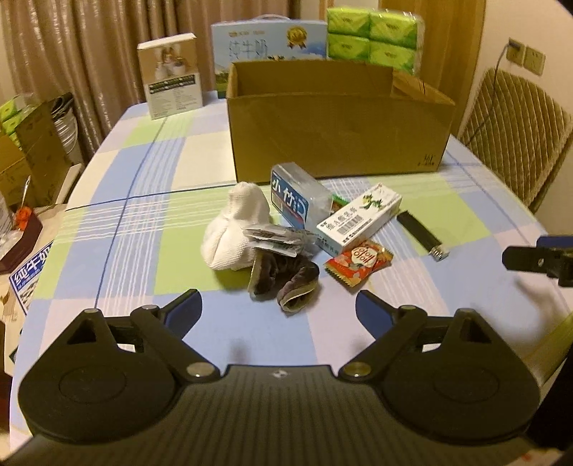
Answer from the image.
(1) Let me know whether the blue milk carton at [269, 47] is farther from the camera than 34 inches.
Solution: No
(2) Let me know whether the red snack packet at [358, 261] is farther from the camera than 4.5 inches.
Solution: Yes
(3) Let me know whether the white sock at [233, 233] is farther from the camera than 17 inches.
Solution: No
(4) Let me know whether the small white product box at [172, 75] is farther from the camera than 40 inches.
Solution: No
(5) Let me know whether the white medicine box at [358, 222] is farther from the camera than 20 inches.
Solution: No
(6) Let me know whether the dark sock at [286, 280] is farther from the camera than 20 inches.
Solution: No
